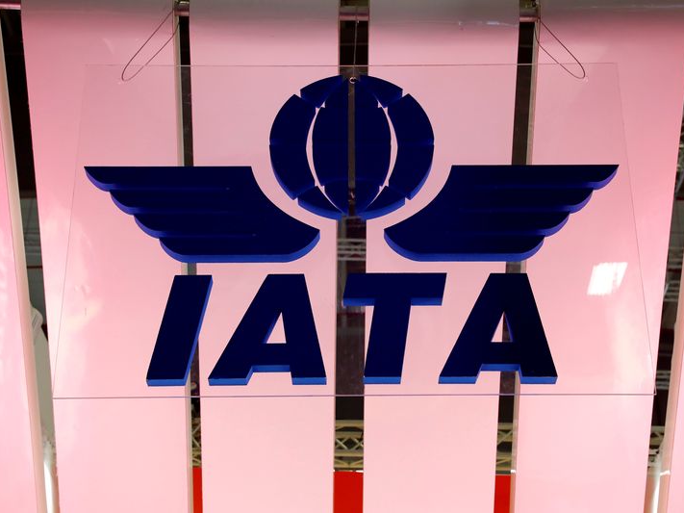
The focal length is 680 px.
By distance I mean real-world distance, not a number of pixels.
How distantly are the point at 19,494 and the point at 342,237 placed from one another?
7.65 feet

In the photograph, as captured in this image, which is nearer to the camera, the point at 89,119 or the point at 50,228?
the point at 89,119

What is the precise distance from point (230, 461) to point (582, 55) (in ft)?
8.61

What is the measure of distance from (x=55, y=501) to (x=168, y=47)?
249cm

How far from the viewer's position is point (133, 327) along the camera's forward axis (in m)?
2.40

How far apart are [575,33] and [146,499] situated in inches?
124

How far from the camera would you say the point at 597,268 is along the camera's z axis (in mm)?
2388

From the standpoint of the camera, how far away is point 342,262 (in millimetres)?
2510

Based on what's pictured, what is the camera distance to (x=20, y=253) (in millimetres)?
3336

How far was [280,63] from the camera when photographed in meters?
3.10

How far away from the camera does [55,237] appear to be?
10.5 ft

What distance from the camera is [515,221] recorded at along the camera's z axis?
243cm

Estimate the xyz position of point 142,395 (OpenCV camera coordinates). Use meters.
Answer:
(-0.69, 0.48, 2.36)

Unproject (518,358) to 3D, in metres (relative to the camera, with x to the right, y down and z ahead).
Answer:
(0.62, 0.36, 2.38)

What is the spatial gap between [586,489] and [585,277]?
167cm

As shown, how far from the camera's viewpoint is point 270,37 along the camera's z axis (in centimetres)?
311

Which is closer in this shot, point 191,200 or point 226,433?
point 191,200

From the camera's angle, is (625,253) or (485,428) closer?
(625,253)

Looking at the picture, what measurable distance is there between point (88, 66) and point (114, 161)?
0.35 m

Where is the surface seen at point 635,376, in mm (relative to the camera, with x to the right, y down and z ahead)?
(1026, 421, 2350)

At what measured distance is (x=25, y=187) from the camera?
21.0 feet
